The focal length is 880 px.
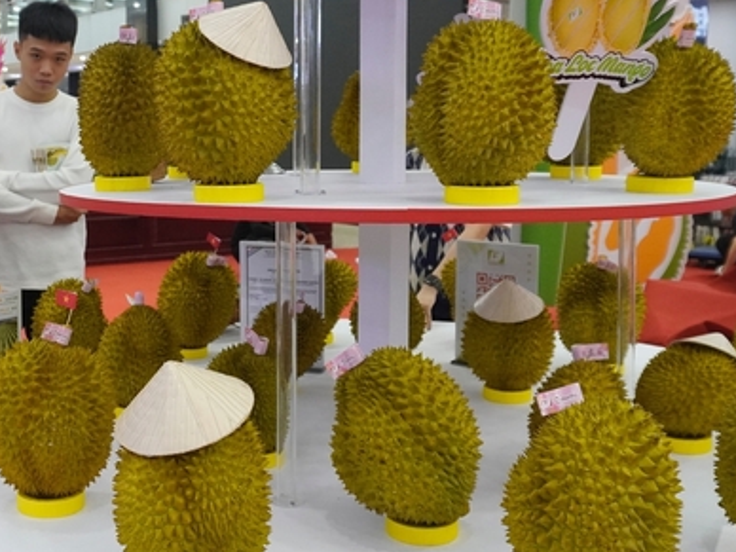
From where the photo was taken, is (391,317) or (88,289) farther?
(88,289)

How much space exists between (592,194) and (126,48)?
2.61 ft

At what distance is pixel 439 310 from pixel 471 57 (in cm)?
222

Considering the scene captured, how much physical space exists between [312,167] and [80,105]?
0.45 meters

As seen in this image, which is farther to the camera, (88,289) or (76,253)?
(76,253)

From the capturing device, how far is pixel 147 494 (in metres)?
0.99

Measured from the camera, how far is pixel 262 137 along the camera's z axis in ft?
3.96

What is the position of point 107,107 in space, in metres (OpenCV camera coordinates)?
(-0.44, -0.28, 1.43)

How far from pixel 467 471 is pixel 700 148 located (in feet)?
2.22

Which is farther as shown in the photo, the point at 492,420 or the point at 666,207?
the point at 492,420

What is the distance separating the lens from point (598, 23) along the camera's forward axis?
53.0 inches

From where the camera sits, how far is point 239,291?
6.30 feet

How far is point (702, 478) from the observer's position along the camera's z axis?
147cm

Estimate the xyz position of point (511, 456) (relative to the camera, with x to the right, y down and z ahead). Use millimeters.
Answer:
(245, 310, 1566)

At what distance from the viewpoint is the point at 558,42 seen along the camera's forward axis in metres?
1.35

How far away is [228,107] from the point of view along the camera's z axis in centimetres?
117

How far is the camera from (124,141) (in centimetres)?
144

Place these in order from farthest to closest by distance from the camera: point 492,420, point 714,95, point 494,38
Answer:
point 492,420 > point 714,95 > point 494,38

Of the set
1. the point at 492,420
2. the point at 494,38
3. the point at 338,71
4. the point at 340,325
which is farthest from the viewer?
the point at 338,71

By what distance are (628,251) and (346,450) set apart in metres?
0.74

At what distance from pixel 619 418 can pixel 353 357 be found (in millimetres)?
393

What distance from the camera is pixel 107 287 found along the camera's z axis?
22.9ft

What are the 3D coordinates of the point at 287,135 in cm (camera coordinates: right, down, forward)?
(-12, -20, 126)
